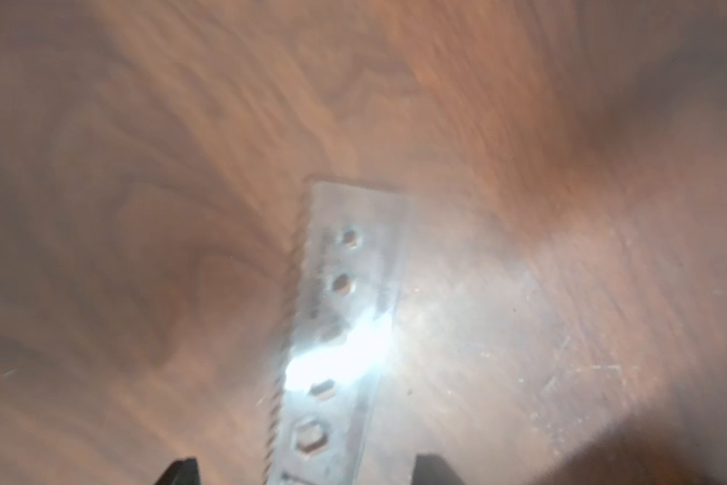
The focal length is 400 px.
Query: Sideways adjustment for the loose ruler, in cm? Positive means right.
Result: 0.6
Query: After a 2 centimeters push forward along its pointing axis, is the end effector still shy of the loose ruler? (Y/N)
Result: Y
